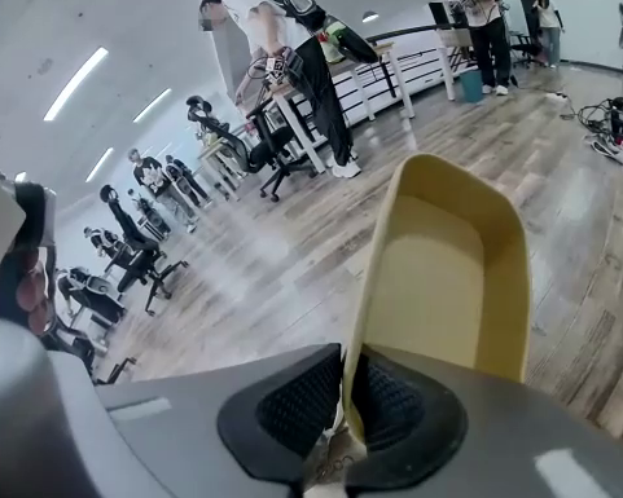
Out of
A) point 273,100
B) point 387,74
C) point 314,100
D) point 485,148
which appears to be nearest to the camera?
point 485,148

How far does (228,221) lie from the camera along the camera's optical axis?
2.102 m

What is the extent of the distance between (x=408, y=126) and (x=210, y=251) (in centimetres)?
213.3

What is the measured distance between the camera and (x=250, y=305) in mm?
926

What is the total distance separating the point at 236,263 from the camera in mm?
1317

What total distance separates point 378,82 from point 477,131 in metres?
1.797

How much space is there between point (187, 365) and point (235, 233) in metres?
1.113

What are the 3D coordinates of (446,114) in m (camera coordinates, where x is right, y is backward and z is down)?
(1.128, -1.249, -1.200)

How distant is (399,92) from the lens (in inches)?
81.60

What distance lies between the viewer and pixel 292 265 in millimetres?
950

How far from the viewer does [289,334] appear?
0.689m

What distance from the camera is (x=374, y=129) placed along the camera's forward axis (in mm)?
1738

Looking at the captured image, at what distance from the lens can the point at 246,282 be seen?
1.082m

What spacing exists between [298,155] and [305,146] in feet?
2.269

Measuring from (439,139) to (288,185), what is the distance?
1331mm

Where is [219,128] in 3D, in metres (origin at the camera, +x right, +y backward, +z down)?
(-0.759, -1.386, -0.945)

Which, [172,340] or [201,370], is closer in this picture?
[201,370]

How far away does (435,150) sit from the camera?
0.951 meters

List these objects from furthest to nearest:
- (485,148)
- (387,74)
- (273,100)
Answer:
(387,74), (273,100), (485,148)

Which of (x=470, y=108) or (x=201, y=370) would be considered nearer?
(x=201, y=370)

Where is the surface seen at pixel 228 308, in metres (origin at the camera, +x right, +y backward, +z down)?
(-0.452, -1.020, 0.317)

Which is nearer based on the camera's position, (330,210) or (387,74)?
(330,210)

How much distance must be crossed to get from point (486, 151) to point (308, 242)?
42.29 inches
